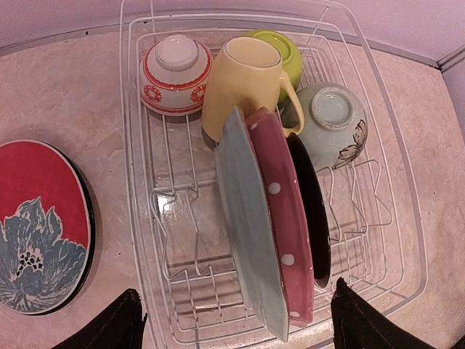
[request] Will the fingertips go beyond the pale green bowl @ (289, 52) if the gripper is pushed forward 50 cm? Return JSON.
[reply] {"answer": true}
[request] In camera depth, does carrying the black-rimmed plate @ (310, 192) to the pale green bowl @ (289, 52) take it farther from the lens or closer to the lens? Return JSON.
[reply] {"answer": "farther"}
[request] Against the black-rimmed plate @ (310, 192), is the pale green bowl @ (289, 52) down or up in the picture? Return JSON.
[reply] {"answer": "up"}
[request] which side of the image does the pale green bowl @ (289, 52) need to move toward to line up with the gripper? Return JSON.
[reply] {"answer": "left"}
